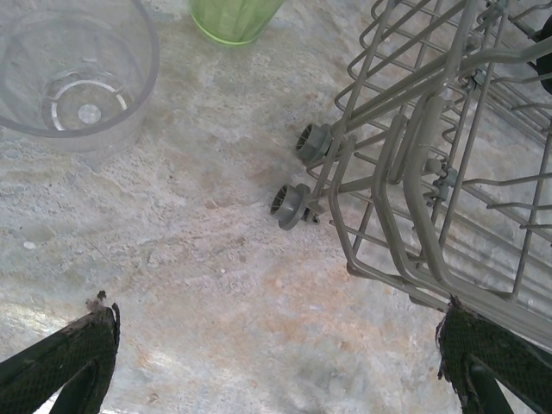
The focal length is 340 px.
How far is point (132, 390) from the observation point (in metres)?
0.216

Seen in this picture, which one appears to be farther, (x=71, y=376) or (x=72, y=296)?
(x=72, y=296)

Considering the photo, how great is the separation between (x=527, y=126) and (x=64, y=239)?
45.0 centimetres

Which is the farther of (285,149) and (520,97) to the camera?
(520,97)

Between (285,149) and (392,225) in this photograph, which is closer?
(392,225)

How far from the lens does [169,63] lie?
0.807ft

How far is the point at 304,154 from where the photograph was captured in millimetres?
256

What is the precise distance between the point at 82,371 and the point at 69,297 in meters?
0.152

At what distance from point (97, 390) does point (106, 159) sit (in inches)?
6.88

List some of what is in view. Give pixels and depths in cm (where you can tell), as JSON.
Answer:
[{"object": "green cup", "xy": [233, 17], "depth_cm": 22.3}, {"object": "clear cup", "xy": [78, 73]}]

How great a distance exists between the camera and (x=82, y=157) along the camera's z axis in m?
0.220

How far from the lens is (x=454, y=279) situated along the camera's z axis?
0.389 feet

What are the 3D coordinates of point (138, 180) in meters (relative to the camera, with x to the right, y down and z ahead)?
(-0.094, -0.019, 0.231)

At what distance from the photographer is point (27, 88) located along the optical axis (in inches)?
7.62

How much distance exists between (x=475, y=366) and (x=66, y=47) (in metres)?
0.249

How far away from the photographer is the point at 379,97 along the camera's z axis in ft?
0.580

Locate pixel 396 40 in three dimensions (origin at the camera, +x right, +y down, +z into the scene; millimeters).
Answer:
(114, -158, 315)

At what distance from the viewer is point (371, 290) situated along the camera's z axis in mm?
284
